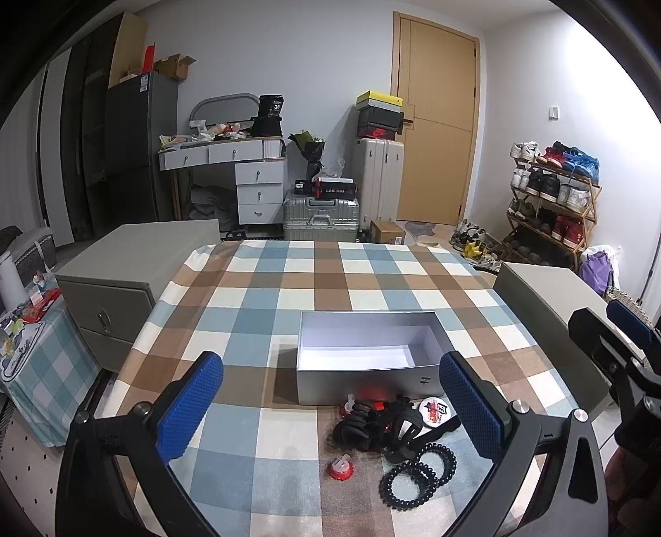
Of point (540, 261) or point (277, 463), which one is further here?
point (540, 261)

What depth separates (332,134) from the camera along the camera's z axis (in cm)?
187.2

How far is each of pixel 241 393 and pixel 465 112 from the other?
8.798 feet

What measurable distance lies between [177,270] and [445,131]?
7.910 feet

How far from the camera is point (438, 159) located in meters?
2.036

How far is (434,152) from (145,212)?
8.372ft

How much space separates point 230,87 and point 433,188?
6.780 ft

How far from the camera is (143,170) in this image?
1.387m

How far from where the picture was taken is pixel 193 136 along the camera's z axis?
56.97 inches

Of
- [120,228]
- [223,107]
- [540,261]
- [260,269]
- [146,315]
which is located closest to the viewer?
[146,315]

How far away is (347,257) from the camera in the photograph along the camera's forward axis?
595mm

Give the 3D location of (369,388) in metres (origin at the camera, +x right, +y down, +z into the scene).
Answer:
(0.041, 0.113, 0.253)

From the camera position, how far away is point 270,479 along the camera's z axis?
0.604 feet

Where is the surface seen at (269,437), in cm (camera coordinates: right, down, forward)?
(-6.5, 16.2, 22.5)

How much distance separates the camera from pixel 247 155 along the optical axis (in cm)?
148.6

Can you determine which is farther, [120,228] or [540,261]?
[540,261]

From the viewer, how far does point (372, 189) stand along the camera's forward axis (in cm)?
165.6

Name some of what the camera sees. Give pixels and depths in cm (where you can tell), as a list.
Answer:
- checked tablecloth [289,298]: 44.6 cm
- shoe rack [554,198]
- round white badge [434,411]: 25.1 cm
